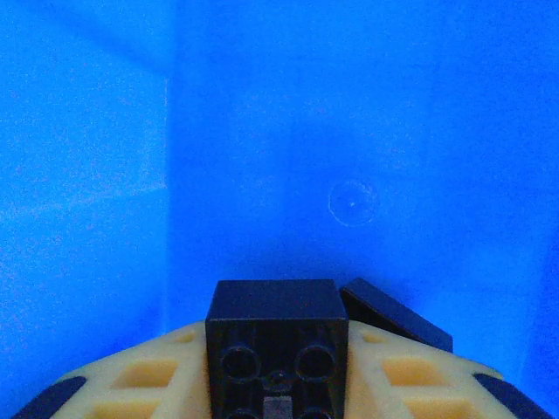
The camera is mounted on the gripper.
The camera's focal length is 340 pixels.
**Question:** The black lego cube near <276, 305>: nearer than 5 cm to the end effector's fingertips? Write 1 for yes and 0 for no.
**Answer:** 1

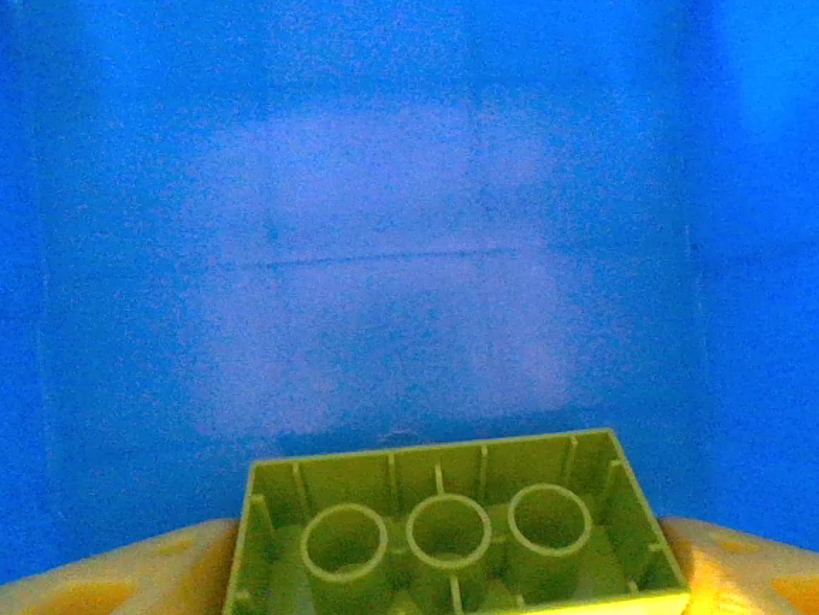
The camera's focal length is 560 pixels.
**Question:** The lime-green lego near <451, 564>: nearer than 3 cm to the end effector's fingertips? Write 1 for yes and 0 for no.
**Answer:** 1

